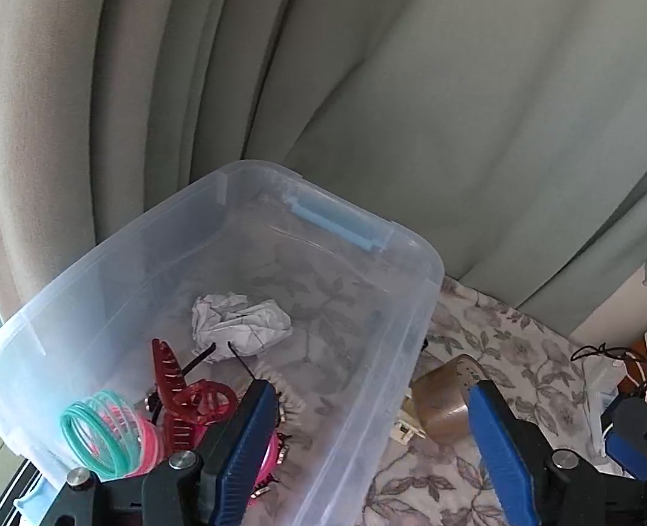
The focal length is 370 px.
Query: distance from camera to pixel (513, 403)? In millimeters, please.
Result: 404
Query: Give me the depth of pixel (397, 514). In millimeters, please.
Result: 277
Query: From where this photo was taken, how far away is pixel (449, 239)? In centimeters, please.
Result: 50.5
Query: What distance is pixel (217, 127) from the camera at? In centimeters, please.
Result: 44.6
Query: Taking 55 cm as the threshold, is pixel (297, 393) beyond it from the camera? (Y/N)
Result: N
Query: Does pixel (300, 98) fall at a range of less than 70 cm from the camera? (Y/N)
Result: Y
